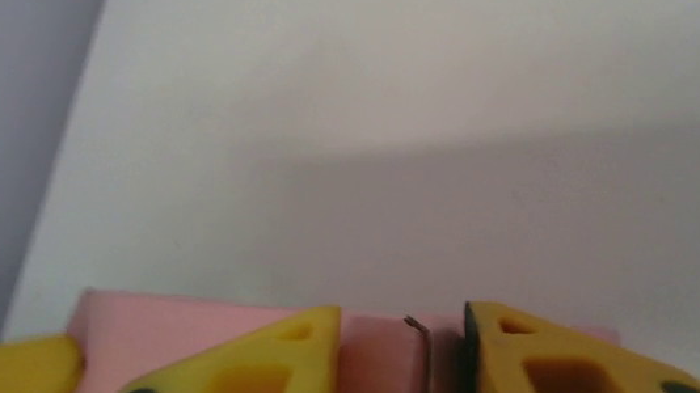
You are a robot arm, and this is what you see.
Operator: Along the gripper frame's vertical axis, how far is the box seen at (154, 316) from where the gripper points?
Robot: 26 mm down
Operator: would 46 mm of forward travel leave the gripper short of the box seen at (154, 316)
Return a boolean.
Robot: False
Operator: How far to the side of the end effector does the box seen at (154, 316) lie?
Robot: 66 mm to the left
